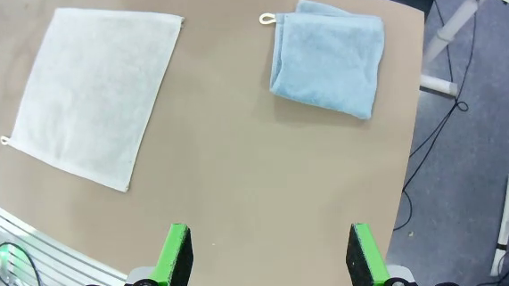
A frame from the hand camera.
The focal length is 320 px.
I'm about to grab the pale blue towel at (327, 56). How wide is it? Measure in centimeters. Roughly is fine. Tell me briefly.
18 centimetres or so.
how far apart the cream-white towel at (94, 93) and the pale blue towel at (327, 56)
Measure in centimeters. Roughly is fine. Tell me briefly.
I'd say 44 centimetres.
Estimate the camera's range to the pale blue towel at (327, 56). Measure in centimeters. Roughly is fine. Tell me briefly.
I'd estimate 50 centimetres.
